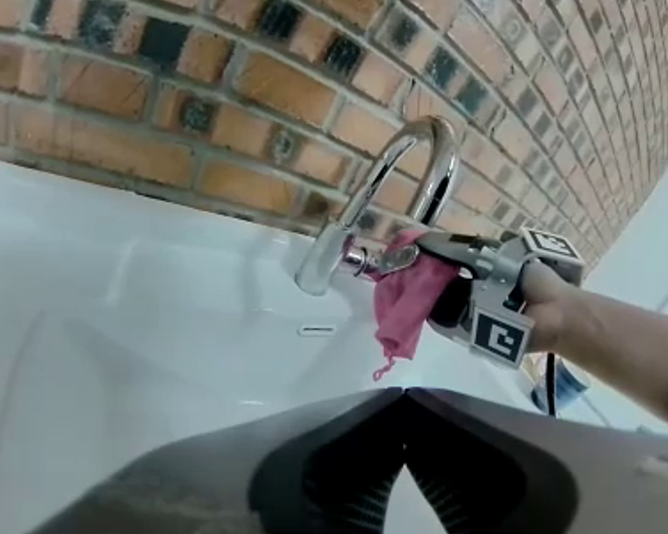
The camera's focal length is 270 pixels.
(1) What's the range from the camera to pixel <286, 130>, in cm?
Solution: 29.4 centimeters
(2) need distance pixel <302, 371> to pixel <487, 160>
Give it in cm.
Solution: 44.0 centimeters
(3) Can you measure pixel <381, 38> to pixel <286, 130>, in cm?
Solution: 15.2 centimeters
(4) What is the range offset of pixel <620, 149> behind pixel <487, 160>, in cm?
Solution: 6.2 centimeters
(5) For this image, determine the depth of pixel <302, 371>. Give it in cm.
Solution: 34.1 centimeters
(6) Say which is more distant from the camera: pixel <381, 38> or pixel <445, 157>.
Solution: pixel <381, 38>
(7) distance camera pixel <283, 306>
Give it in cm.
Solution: 34.1 centimeters
